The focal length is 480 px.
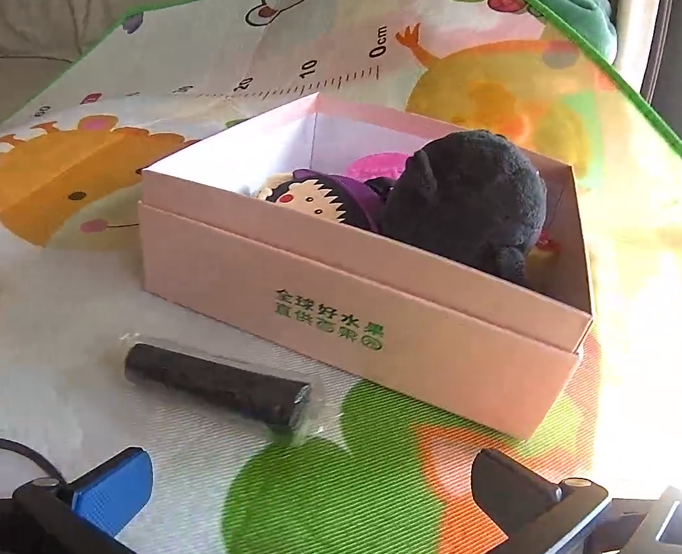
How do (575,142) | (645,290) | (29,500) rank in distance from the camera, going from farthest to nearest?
(575,142) → (645,290) → (29,500)

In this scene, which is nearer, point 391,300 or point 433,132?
point 391,300

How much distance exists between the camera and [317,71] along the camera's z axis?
1.854 ft

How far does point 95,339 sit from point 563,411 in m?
0.225

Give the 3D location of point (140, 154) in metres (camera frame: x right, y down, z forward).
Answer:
(-0.171, -0.110, 0.391)

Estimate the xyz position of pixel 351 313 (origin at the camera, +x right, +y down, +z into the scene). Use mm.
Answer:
(4, 14, 194)

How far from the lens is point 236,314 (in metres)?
0.221

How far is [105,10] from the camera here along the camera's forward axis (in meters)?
1.170

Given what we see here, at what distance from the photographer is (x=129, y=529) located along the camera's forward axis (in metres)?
0.137

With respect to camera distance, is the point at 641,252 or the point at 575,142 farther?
the point at 575,142

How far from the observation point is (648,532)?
0.064m

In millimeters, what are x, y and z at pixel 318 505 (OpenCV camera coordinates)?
(-7, 79, 158)

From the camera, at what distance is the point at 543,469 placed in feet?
0.599

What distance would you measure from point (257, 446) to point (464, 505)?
0.082 meters

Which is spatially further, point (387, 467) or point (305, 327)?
point (305, 327)

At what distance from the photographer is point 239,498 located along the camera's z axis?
0.511 feet

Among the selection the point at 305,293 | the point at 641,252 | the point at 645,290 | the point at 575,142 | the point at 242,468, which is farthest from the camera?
the point at 575,142

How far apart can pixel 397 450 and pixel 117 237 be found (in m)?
0.210

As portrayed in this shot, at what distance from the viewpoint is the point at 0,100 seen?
2.872 feet

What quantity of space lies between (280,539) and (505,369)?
10.4 cm

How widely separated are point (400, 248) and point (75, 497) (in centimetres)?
13.2

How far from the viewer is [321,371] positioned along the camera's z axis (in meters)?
0.213

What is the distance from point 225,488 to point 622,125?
42.3 cm
